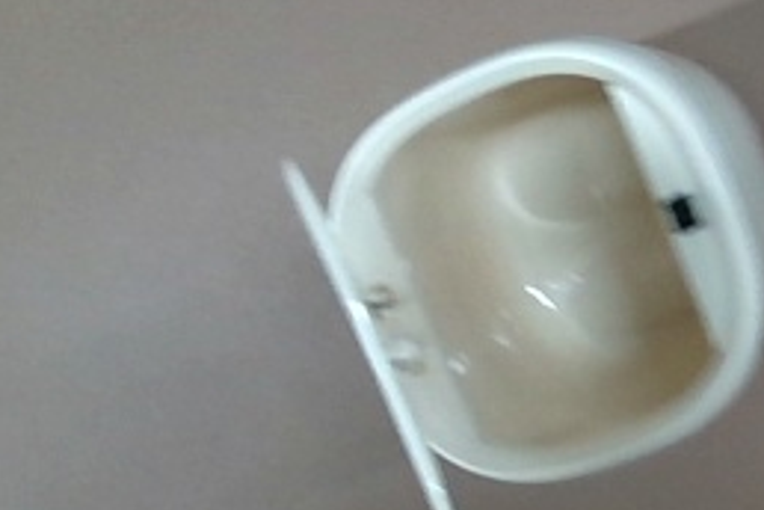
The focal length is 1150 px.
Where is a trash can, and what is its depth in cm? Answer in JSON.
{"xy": [555, 262], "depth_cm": 47.5}
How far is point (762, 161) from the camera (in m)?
0.426
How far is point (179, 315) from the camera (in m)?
0.558
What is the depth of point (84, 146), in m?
0.545
